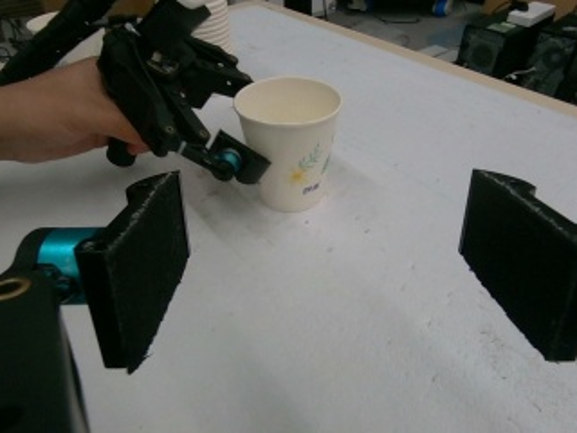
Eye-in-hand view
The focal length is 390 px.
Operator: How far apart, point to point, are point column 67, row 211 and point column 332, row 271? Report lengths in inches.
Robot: 8.4 inches
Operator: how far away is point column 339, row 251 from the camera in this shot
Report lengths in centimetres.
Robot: 27.0 centimetres
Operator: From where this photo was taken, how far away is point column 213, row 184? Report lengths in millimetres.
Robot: 327 millimetres
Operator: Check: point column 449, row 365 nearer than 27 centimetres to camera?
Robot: Yes
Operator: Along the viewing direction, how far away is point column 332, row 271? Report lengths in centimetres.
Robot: 25.8 centimetres
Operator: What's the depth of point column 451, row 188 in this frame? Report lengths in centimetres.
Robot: 31.5 centimetres
